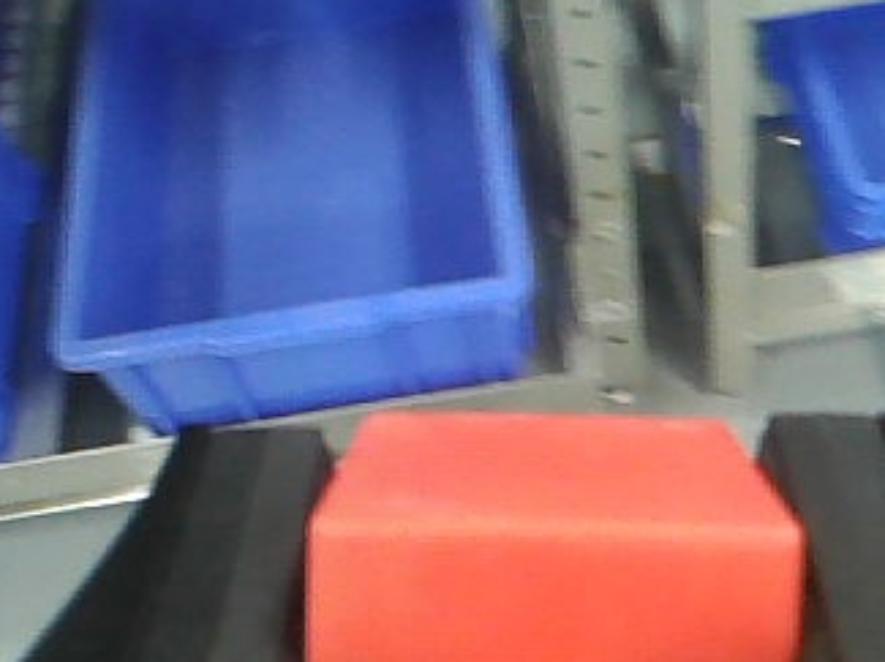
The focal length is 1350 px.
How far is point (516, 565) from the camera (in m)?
0.09
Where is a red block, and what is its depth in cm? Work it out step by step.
Location: (556, 600)
Opposite edges: (309, 630), (796, 630)
Apparent size = 796 - 309 = 487 px
Actual size ≈ 3.1 cm
Distance from the camera = focal length × actual size / apparent size = 1350 × 3.1 / 487 = 8.6 cm
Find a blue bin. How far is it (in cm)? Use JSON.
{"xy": [298, 235], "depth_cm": 121.7}
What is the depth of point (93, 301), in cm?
102.0
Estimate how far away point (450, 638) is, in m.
0.09
